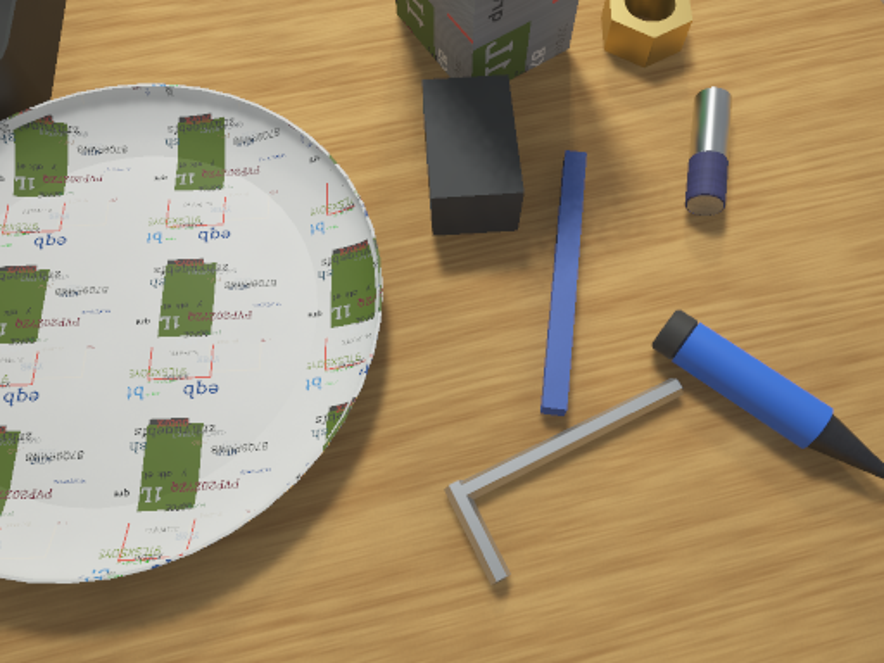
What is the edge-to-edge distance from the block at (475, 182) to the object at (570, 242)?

1.4 centimeters.

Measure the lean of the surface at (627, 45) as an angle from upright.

0°.

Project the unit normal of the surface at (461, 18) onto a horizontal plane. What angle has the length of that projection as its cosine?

0°.

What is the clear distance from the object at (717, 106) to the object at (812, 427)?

4.6 centimeters.

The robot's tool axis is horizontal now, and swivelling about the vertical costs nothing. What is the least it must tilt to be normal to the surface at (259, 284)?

90°.

